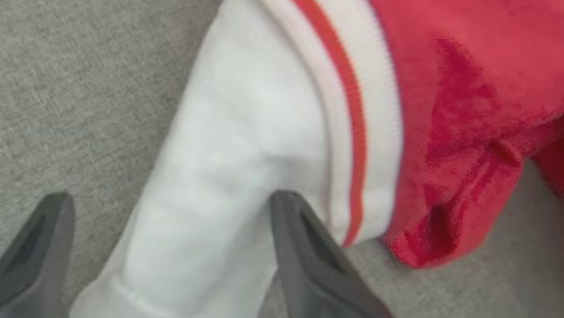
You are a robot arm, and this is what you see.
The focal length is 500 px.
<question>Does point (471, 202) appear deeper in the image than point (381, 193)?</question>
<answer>Yes</answer>
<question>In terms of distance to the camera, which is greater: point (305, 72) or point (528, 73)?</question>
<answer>Point (528, 73)</answer>
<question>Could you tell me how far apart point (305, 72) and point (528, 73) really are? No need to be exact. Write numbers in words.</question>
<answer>Two inches</answer>
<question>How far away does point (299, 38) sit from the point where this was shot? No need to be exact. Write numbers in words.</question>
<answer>Four inches</answer>
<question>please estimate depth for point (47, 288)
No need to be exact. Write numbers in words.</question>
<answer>Three inches</answer>
